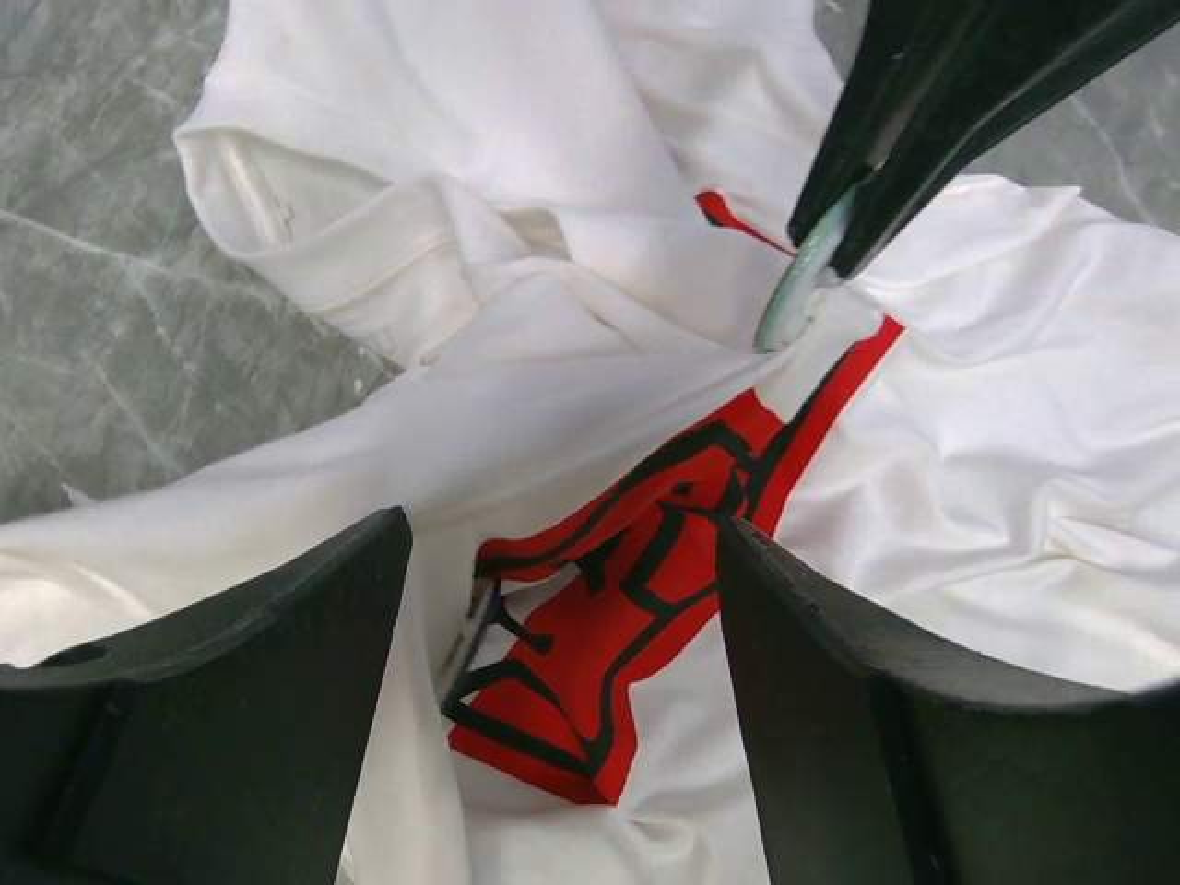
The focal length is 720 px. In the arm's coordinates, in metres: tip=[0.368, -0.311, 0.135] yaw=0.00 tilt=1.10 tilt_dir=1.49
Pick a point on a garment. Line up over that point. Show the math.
Garment: pixel (489, 142)
Spot straight below the gripper: (543, 546)
Gap right in the picture ≈ -0.018 m
Gap up in the picture ≈ 0.152 m
Picture right, in the arm's axes = (cos(yaw), sin(yaw)) = (cos(0.00), sin(0.00)) = (1.000, 0.000)
Picture up, in the arm's axes = (-sin(yaw), cos(yaw)) = (0.000, 1.000)
Move = gap right × picture right + gap up × picture up = -0.018 × (1.000, 0.000) + 0.152 × (0.000, 1.000) = (-0.018, 0.152) m
Target = tip + move = (0.368, -0.311) + (-0.018, 0.152) = (0.350, -0.159) m
Length of the move = √((-0.018)² + 0.152²) = 0.153 m
Lined up to begin with (within 0.02 m)? 0.153 ≥ 0.02, so no
